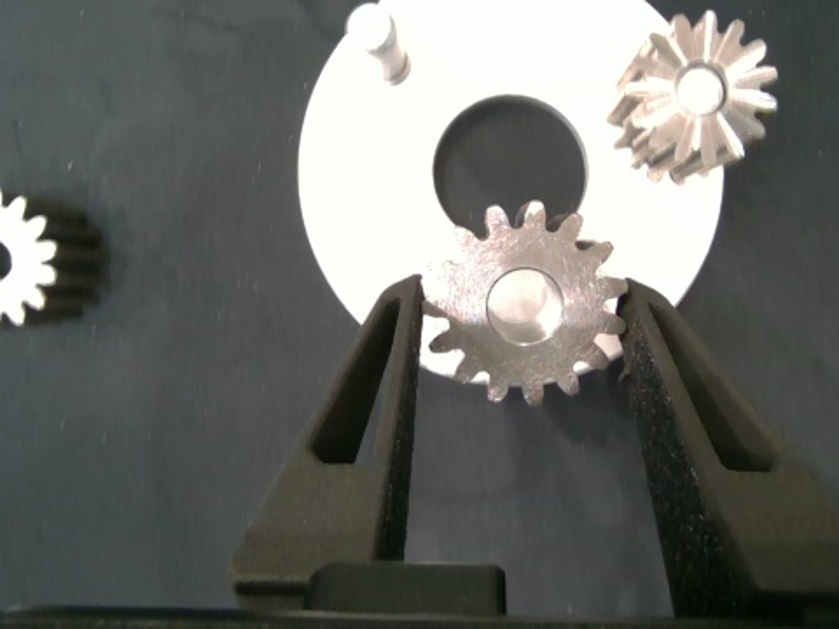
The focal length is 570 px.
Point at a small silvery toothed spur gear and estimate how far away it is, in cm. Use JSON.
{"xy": [539, 273], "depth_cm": 11.4}
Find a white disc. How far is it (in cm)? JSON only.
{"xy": [547, 51], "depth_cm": 18.1}
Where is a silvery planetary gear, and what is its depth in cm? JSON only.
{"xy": [46, 280], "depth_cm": 16.9}
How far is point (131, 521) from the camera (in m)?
0.20
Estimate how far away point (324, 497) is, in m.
0.07
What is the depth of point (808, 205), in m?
0.19
